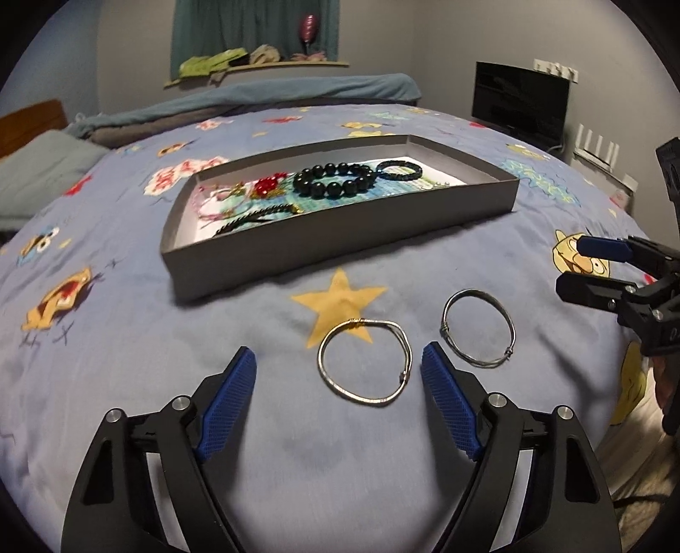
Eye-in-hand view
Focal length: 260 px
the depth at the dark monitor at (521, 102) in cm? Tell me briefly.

99.8 cm from the camera.

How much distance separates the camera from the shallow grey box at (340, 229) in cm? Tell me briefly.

15.2 cm, roughly.

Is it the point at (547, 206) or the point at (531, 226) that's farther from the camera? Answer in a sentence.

The point at (547, 206) is further away.

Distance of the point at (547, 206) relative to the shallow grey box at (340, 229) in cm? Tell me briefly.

roughly 28.3 cm

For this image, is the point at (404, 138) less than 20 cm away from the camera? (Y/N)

N

